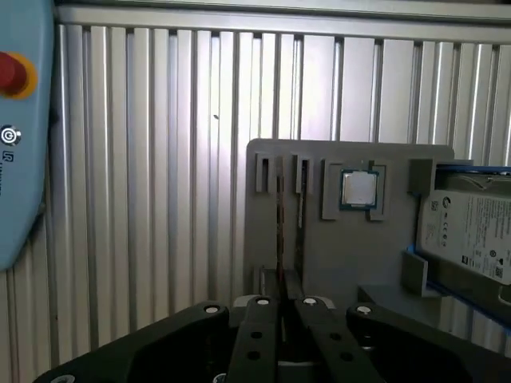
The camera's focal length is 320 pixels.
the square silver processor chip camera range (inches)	11.6
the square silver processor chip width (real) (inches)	1.3
